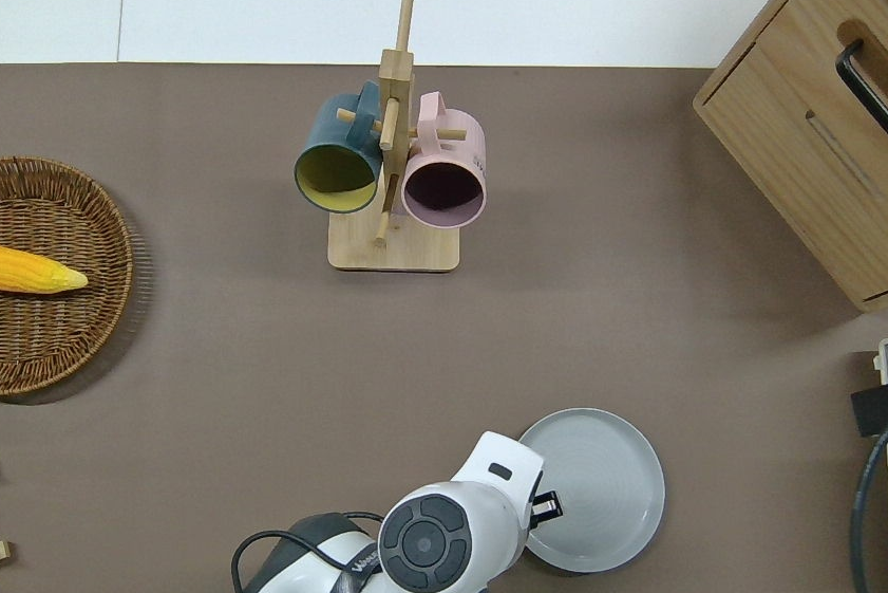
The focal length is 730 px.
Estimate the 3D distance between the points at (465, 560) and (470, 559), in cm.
0.7
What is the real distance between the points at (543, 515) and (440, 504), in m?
0.267
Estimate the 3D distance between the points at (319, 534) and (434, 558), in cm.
12.5
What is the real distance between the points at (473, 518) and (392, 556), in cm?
6.5
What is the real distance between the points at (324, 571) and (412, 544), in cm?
9.7
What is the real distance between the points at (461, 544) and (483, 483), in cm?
12.7
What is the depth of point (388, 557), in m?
0.530
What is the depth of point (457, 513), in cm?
53.2
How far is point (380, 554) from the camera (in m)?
0.533
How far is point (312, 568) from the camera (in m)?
0.582
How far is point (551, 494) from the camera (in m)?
0.762
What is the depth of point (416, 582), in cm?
51.8
